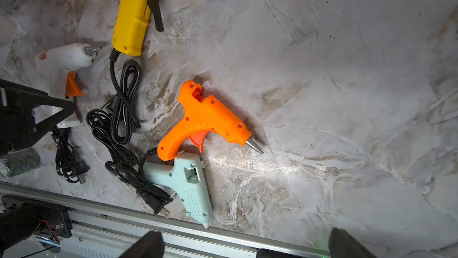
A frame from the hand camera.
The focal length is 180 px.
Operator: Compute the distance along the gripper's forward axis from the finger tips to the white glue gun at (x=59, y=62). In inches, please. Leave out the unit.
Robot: 8.2
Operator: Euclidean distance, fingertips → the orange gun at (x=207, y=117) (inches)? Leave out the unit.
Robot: 6.0
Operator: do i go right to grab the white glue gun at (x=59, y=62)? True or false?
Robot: False
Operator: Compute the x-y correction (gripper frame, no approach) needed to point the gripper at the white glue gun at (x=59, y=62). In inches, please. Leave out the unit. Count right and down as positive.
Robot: [-10.7, -2.4]
